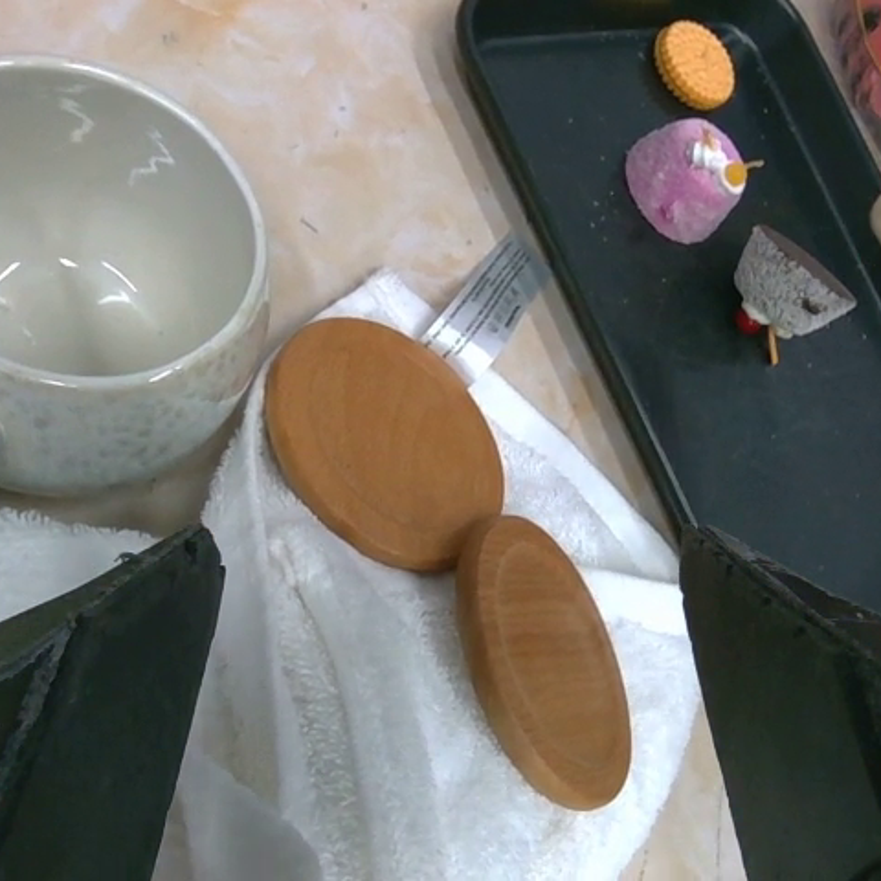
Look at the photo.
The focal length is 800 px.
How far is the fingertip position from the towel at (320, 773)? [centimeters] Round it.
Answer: 6cm
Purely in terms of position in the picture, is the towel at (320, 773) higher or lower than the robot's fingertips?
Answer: lower
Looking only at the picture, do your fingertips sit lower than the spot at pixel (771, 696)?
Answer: no
